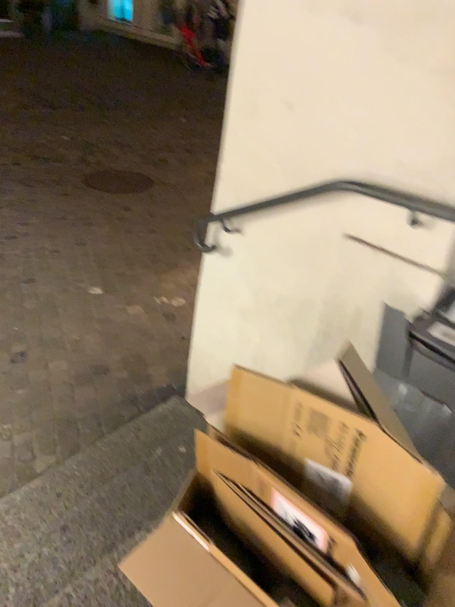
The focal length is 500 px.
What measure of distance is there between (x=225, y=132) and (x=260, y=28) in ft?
1.15

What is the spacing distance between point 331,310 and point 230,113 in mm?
744

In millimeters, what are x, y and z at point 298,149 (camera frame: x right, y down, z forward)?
(228, -468, 1596)

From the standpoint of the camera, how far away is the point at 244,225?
5.94 ft

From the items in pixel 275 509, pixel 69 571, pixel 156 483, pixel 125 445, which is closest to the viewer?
pixel 275 509

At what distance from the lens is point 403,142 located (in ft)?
4.42

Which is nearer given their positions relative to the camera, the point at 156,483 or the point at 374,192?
the point at 374,192

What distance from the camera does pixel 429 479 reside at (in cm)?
78

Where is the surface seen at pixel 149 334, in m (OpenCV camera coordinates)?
(-0.46, 0.22, 3.01)

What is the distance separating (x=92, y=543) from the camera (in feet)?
5.03

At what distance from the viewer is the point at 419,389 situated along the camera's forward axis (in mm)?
1277

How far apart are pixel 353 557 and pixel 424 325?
0.76 meters

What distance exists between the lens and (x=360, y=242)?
4.93 ft

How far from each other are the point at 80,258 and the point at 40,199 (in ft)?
4.73

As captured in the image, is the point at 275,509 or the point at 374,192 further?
the point at 374,192

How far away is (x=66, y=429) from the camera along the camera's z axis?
7.45 feet

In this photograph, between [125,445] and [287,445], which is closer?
[287,445]

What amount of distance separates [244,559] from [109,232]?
12.0ft

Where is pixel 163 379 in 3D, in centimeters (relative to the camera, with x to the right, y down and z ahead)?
(-33, 44, 266)

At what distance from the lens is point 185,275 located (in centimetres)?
363

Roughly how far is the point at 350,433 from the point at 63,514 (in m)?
1.23

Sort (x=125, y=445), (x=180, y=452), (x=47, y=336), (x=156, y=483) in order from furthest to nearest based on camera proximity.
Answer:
(x=47, y=336) → (x=125, y=445) → (x=180, y=452) → (x=156, y=483)

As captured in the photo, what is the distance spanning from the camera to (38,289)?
132 inches
